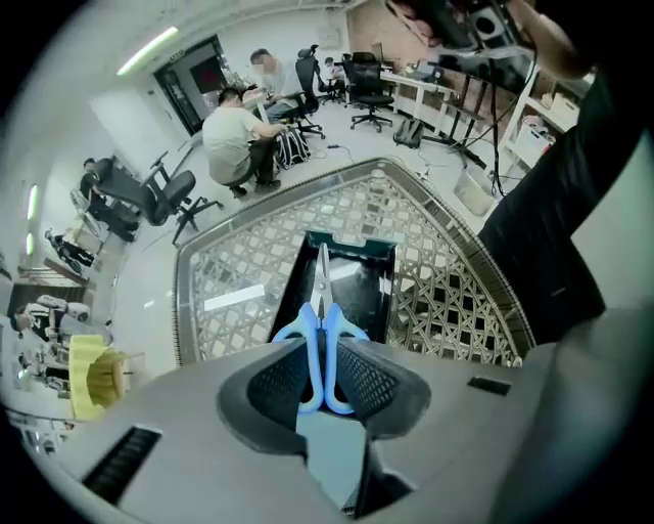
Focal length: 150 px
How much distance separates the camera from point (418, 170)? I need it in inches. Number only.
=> 49.3
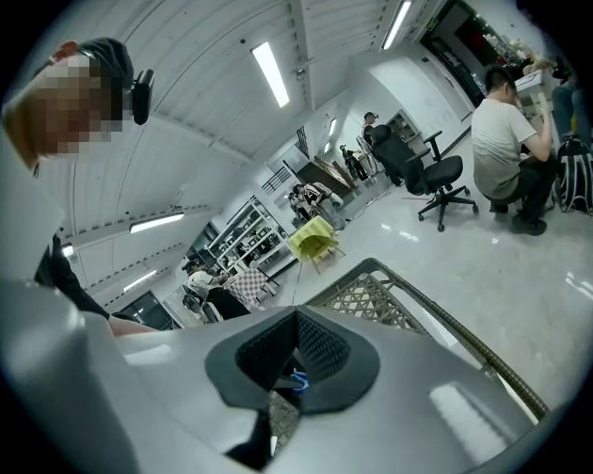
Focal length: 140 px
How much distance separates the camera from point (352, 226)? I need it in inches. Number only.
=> 111.8
